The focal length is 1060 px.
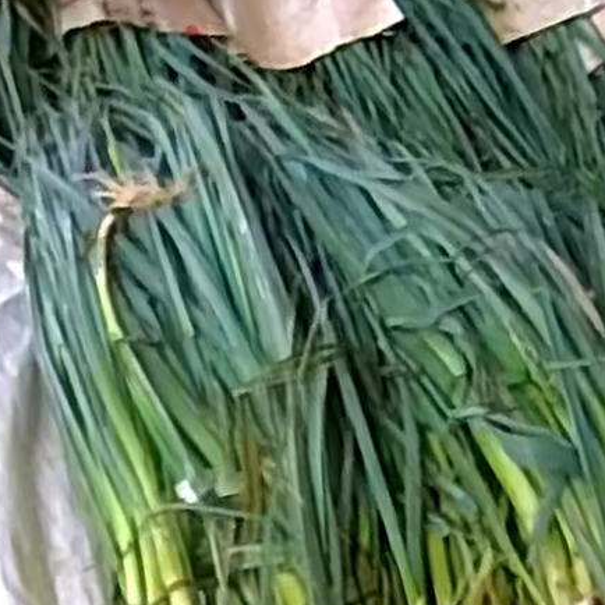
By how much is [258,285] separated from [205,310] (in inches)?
1.63

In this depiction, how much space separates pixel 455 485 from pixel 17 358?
313mm

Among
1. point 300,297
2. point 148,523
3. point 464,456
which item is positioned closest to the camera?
point 148,523

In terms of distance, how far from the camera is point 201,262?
2.516 ft

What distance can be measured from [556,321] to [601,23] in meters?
0.840

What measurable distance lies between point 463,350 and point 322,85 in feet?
2.200

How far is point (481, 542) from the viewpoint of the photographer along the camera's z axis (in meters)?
0.606

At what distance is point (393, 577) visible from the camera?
1.883 feet

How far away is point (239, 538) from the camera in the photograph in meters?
0.580

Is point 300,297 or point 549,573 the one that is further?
point 300,297

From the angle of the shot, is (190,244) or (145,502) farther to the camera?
(190,244)

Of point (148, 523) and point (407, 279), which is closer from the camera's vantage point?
point (148, 523)

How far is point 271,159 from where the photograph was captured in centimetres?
91.3

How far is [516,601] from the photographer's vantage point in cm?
58.3

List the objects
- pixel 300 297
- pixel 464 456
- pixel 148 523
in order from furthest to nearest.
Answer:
pixel 300 297 → pixel 464 456 → pixel 148 523

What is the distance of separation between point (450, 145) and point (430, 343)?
1.953ft

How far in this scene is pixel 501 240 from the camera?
75.5 cm

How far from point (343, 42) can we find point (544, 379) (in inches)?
29.02

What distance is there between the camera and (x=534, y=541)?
61.8 cm

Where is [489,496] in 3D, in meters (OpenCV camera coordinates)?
(0.111, 0.115, 0.622)

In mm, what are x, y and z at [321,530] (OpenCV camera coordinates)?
(10, 120, 554)

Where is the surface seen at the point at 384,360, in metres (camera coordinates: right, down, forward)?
(0.055, 0.040, 0.719)

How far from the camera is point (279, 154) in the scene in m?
0.922
